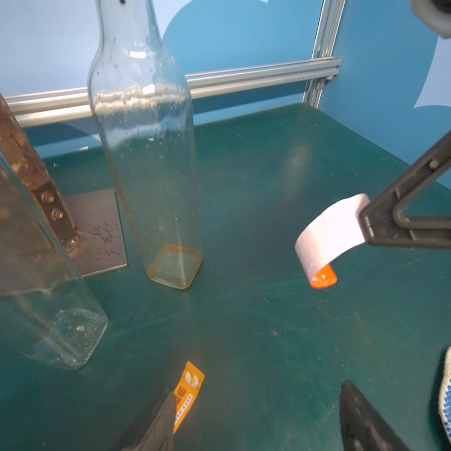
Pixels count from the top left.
**Question:** Test item: indicate whether the bottle at column 140, row 97 is located left or right of the gripper.
**Answer:** Left

**Question:** Would the gripper have to move left or right to meet the orange sticker at column 192, row 376?
**Answer:** Left

**Question:** Teleop check: in the wrist view, should I jog up or down to line up with the bottle at column 140, row 97, and how far, in inches?
**Answer:** 3.7 in up

